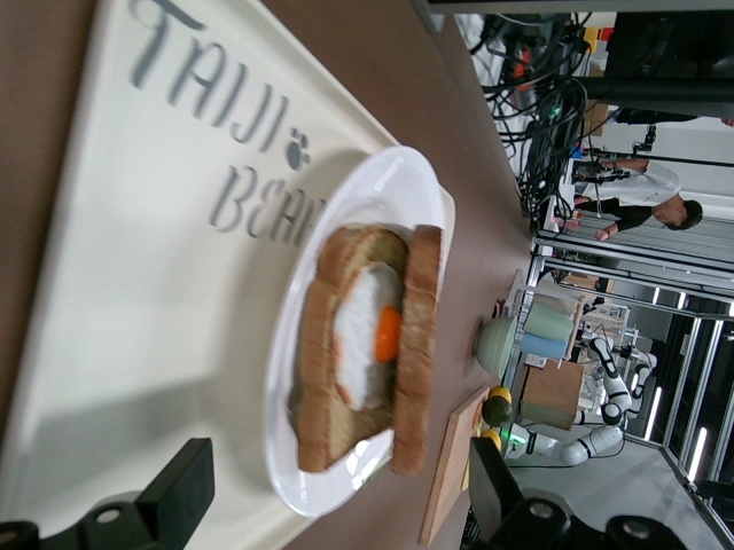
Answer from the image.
<question>Camera-to-point (410, 488) range (cm)? Tell me briefly.</question>
<answer>Point (410, 488) has a depth from the camera of 60.6cm.</answer>
<question>Find the egg. Give the pixel, then the depth in cm. If something is missing from the image, reply "missing".</question>
<answer>(373, 332), 25.6cm</answer>
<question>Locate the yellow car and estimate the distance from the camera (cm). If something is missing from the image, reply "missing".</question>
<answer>missing</answer>
